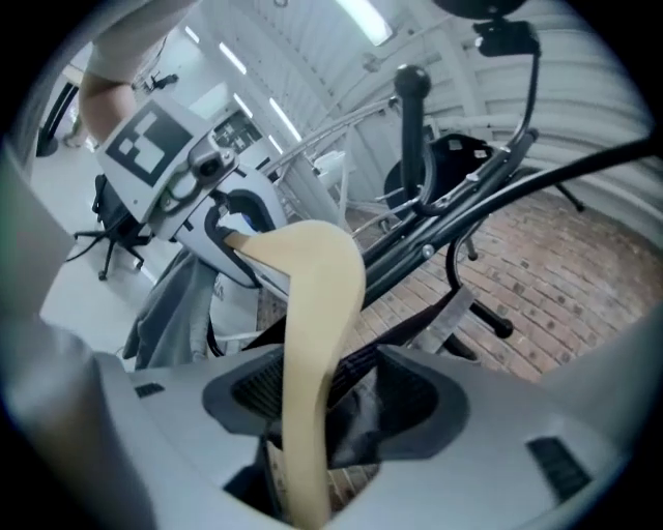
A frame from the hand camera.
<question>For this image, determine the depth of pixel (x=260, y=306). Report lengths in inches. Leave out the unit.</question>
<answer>45.7</answer>
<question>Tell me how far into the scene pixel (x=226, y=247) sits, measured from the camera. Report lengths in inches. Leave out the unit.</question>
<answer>5.4</answer>
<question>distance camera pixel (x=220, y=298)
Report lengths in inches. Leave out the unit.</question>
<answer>32.2</answer>
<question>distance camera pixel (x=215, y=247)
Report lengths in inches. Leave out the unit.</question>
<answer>5.1</answer>
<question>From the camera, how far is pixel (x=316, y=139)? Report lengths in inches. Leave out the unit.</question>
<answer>18.6</answer>
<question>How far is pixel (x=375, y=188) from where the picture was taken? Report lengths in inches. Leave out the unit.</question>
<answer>39.7</answer>
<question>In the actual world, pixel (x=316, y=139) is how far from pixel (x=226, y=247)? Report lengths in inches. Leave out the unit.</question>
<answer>21.8</answer>
